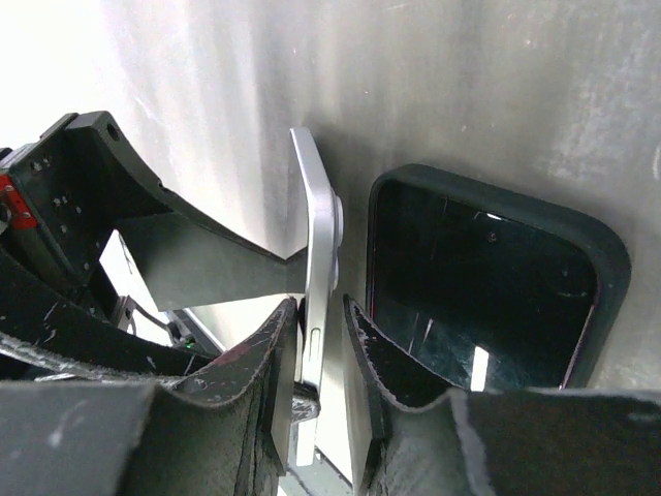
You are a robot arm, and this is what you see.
Depth of the spot at pixel column 564, row 190 from the viewer? Roughly is fine.
4 inches from the camera.

Find the real distance, not the image one, between the spot at pixel column 374, row 269 and the spot at pixel column 478, row 72. Roughly is fine.
Looks like 3 inches.

Depth reading at the spot at pixel column 615, row 229? Roughly is fine.
The spot at pixel column 615, row 229 sits about 4 inches away.

